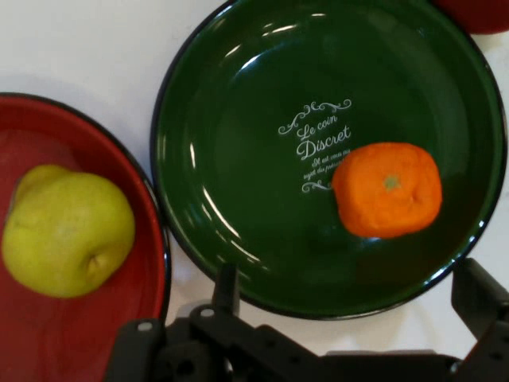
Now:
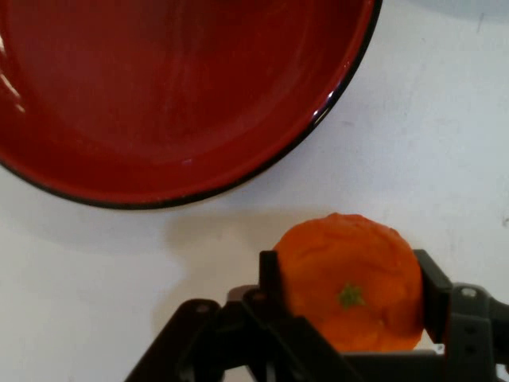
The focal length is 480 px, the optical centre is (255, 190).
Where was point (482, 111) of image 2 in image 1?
out of view
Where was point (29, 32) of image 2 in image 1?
out of view
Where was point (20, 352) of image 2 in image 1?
out of view
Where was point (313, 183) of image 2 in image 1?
out of view
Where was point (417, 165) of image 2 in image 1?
out of view
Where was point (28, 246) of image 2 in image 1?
out of view
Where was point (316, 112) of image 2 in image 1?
out of view
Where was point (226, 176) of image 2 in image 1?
out of view
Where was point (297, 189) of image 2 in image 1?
out of view
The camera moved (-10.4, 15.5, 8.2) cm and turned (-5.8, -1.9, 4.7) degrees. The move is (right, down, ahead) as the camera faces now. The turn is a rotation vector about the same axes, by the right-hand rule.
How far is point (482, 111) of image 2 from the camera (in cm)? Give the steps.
In image 1: out of view, so can't triangulate
Depth by eye: about 25.7 cm
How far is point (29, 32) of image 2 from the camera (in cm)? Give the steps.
In image 1: out of view, so can't triangulate
Depth by eye: about 28.5 cm
